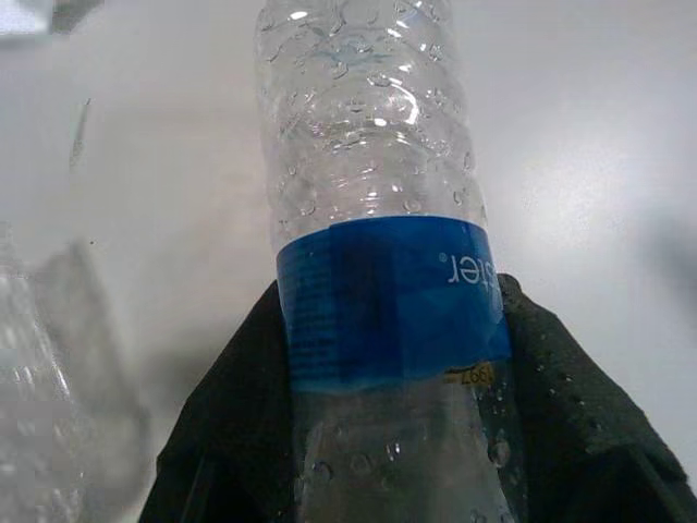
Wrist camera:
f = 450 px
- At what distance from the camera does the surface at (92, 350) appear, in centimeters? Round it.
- 16 cm
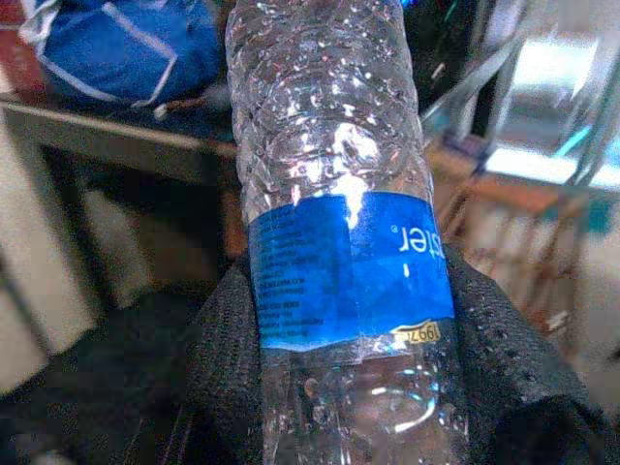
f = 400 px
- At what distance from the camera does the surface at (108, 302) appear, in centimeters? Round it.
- 95 cm
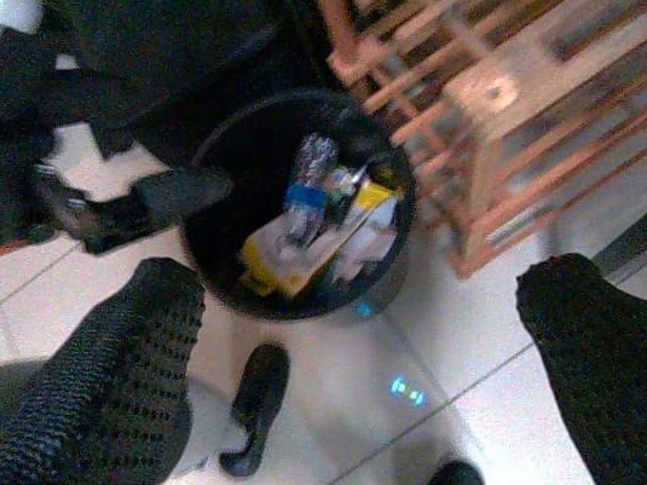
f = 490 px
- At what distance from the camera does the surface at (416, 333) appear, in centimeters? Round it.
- 65 cm
